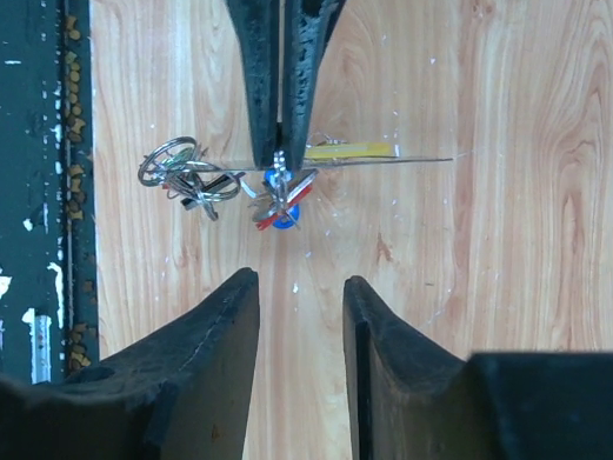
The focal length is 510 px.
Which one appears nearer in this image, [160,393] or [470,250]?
[160,393]

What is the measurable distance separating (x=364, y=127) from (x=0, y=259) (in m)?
0.263

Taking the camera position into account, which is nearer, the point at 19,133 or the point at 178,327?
the point at 178,327

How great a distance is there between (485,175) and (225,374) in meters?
0.326

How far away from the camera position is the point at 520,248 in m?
0.394

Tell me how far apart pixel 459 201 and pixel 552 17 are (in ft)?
0.518

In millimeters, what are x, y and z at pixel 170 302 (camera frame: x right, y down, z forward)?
(-96, 51, 359)

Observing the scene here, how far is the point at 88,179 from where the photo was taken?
34.5 centimetres

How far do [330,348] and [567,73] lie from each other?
280 mm

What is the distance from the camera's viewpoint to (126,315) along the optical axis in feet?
1.166

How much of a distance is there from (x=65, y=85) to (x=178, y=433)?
12.71 inches

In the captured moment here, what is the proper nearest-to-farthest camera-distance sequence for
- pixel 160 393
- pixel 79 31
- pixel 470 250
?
1. pixel 160 393
2. pixel 79 31
3. pixel 470 250

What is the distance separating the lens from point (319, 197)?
1.198ft

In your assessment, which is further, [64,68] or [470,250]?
[470,250]

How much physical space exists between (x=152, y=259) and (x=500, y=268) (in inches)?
10.36

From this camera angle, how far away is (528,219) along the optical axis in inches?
15.44

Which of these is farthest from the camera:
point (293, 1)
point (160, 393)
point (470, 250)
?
point (470, 250)

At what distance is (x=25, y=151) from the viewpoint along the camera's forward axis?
333 mm

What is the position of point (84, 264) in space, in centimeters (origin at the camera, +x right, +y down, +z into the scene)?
(-15.3, 2.3, 35.0)

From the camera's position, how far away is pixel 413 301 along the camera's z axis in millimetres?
386

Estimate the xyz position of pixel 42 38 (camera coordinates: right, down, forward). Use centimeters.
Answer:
(-17.0, -12.4, 32.7)

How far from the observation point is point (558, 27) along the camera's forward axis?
377mm

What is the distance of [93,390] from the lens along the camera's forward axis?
6.8 centimetres
